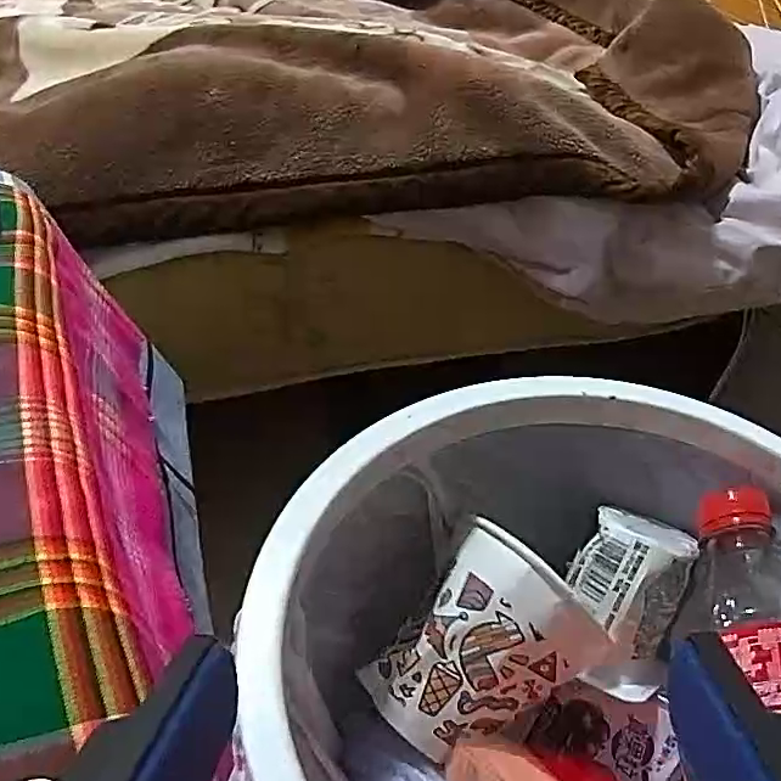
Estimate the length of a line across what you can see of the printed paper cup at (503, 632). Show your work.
Real size: about 7.8 cm
Edges: (406, 742), (556, 574)
Size in pixels = sqrt((556 - 406)^2 + (742 - 574)^2) = 225 px
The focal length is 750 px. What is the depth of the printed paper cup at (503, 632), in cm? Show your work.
Distance = focal length * real size / size in pixels = 750 * 7.8 / 225 = 26.0 cm
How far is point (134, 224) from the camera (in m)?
0.53
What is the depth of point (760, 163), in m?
0.69
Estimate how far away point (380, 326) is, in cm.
67.5
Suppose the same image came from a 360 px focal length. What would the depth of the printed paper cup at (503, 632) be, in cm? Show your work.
Distance = focal length * real size / size in pixels = 360 * 7.8 / 225 = 12.5 cm
